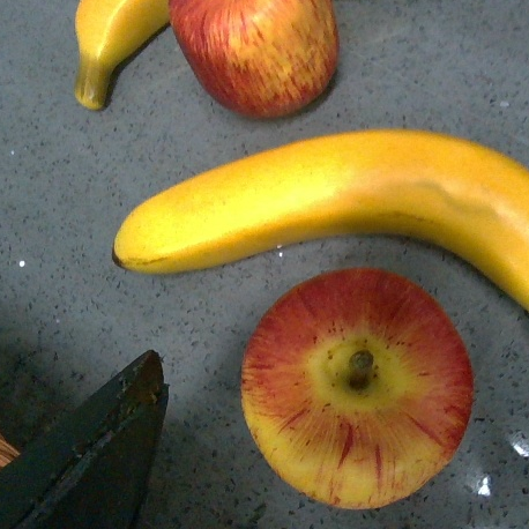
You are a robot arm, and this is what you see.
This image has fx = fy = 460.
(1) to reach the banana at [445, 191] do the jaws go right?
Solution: Yes
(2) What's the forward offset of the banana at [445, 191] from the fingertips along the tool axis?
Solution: 0.070 metres
